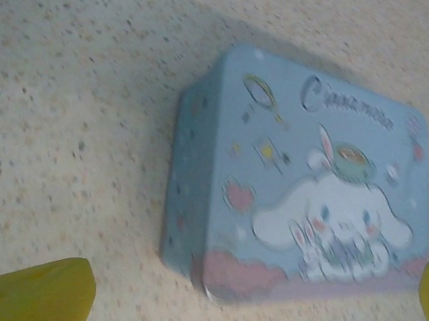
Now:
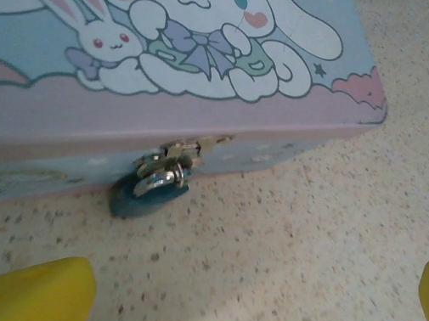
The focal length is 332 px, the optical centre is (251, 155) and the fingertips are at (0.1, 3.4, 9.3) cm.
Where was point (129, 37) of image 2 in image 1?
[318, 251]
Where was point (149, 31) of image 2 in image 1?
[326, 246]
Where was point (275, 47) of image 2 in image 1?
[376, 244]
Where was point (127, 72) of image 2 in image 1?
[316, 270]
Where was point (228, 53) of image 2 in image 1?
[354, 253]
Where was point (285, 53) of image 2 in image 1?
[379, 248]
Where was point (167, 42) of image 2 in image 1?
[331, 251]
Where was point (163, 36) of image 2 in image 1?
[330, 248]
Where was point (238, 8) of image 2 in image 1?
[364, 224]
